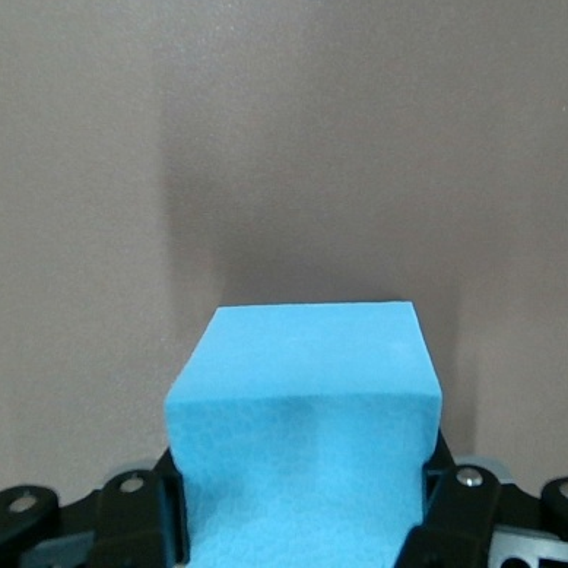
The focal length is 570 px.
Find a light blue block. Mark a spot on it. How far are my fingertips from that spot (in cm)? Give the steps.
Where the fingertips would meet: at (313, 425), depth: about 16.4 cm
Light blue block: at (304, 408), depth: about 11.8 cm
Forward = object depth - fingertip depth = 11.8 - 16.4 = -4.6 cm
Right of the fingertips: about 0.1 cm
Down from the fingertips: about -2.0 cm
Straight-line distance = sqrt(forward^2 + right^2 + down^2) = sqrt((-4.6)^2 + 0.1^2 + (-2.0)^2) = 5.0 cm
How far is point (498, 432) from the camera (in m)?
0.187
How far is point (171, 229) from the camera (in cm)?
17.0
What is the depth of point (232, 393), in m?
0.119
